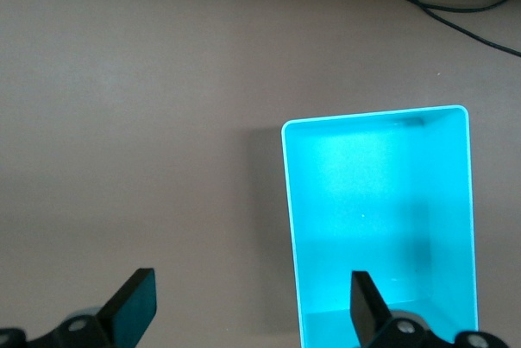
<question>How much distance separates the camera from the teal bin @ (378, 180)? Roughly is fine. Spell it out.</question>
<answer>Fifty-two centimetres</answer>
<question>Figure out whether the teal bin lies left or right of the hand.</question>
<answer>Right</answer>
